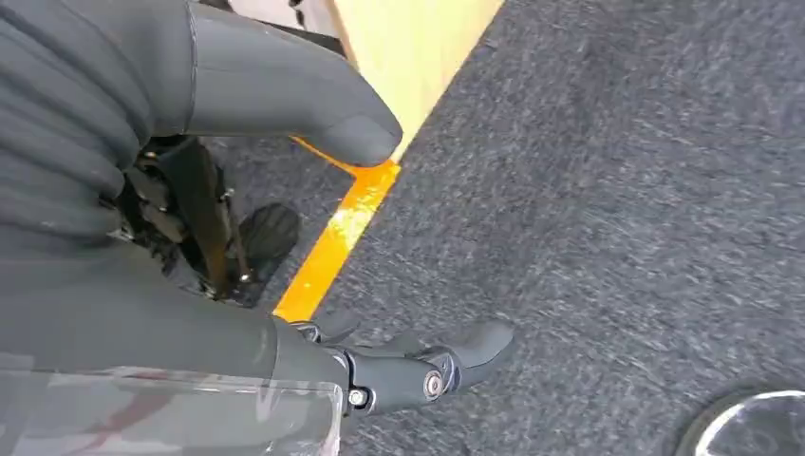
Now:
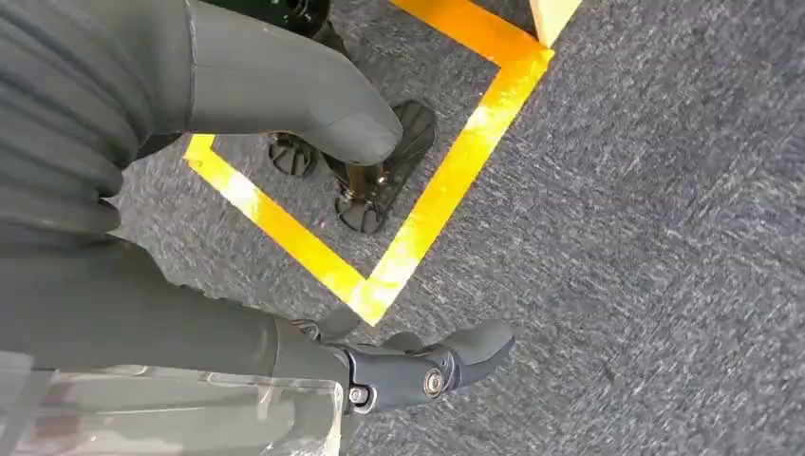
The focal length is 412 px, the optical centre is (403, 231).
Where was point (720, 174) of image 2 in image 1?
[529, 265]
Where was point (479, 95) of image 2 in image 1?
[338, 200]
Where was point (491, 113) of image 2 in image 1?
[349, 216]
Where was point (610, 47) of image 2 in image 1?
[442, 166]
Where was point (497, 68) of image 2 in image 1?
[354, 178]
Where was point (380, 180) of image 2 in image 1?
[243, 278]
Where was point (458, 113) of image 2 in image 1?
[320, 216]
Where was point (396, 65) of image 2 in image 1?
[262, 171]
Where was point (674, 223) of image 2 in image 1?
[502, 307]
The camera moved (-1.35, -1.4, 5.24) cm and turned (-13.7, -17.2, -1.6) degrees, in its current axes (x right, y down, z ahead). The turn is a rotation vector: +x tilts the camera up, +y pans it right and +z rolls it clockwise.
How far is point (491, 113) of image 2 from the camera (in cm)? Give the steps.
Match in image 1: (349, 216)
Lens distortion: small
Corrected for the turn = (349, 216) rotated by (13.7, 17.2, 1.6) degrees = (477, 114)
Parallax in x = 477 − 491 = -14 px
Pixels from centre = 477 − 403 = 74 px
Depth = (focal length × move right − pixels from centre × move ahead) ÷ parallax = (412 × (-1.35) − 74 × 5.24) ÷ (-14) = (-556.2 − 387.76) ÷ (-14) = -943.96 ÷ (-14) = 67.4 cm
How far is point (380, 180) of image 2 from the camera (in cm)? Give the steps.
Match in image 1: (243, 278)
Lens distortion: small
Corrected for the turn = (243, 278) rotated by (13.7, 17.2, 1.6) degrees = (374, 176)
Parallax in x = 374 − 380 = -6 px, too small to triangulate
Depth by eye ≈ 70.1 cm
